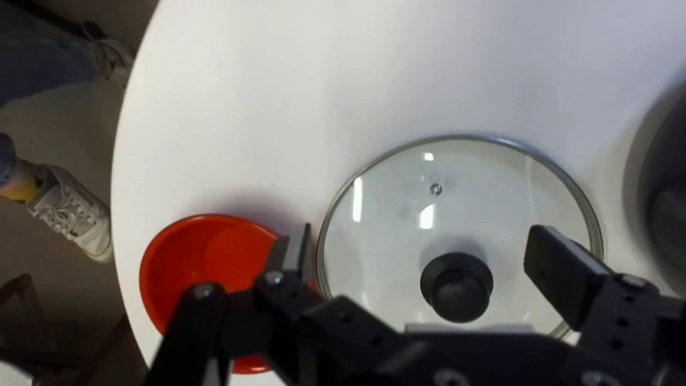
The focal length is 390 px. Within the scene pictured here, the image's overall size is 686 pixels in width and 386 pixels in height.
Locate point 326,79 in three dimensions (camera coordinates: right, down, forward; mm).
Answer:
(-14, -94, 324)

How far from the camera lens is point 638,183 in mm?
323

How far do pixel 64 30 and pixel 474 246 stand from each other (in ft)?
4.285

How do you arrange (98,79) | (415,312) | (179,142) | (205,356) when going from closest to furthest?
(205,356)
(179,142)
(415,312)
(98,79)

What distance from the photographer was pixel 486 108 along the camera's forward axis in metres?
0.317

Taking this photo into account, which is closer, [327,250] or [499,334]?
[499,334]

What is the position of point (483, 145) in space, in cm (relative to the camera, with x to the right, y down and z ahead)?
(11.7, -3.9, 32.8)

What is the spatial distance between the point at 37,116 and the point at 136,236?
118.3 centimetres

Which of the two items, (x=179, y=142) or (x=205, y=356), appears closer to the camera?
(x=205, y=356)

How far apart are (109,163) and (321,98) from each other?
1.212m

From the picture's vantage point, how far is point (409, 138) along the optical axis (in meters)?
0.333

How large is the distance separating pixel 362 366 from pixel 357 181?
274 mm

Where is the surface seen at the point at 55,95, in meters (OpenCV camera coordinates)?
(-0.896, -0.303, 1.228)

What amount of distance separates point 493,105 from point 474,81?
1.01 inches

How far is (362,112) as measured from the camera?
330 mm

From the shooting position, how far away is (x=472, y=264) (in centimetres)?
32.4

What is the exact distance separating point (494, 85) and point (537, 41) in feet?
0.139

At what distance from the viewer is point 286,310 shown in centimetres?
10.4

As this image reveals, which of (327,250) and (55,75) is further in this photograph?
(55,75)

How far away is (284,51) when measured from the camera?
0.320m

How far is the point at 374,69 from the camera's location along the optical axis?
1.040 feet

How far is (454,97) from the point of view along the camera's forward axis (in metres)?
0.317

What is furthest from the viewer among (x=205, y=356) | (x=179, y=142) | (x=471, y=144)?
(x=179, y=142)
